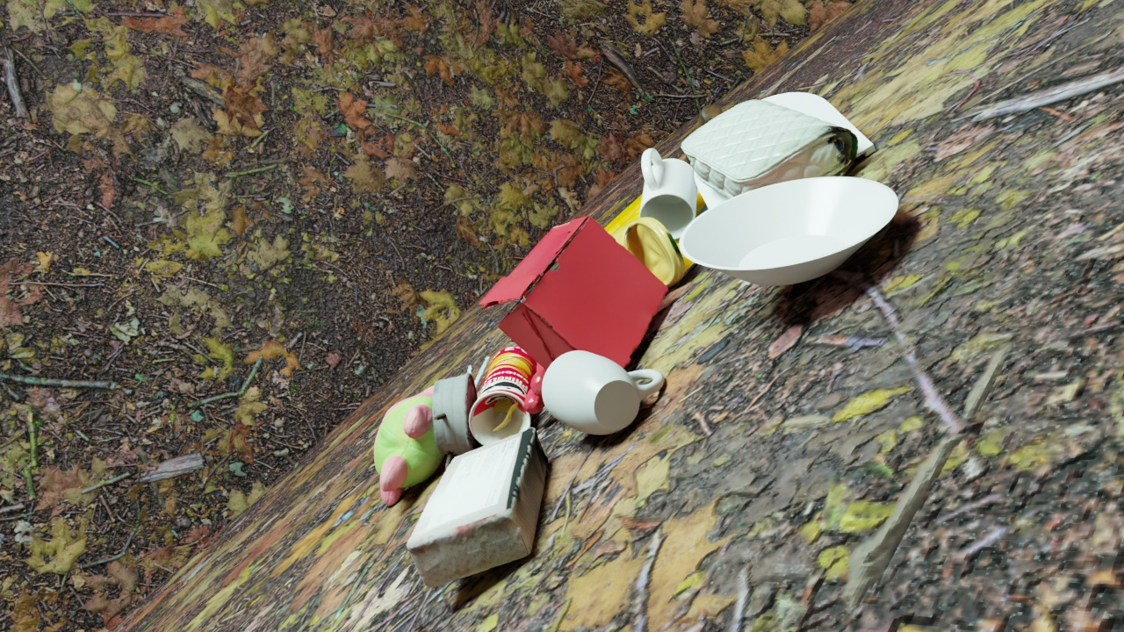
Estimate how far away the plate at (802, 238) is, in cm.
66.9
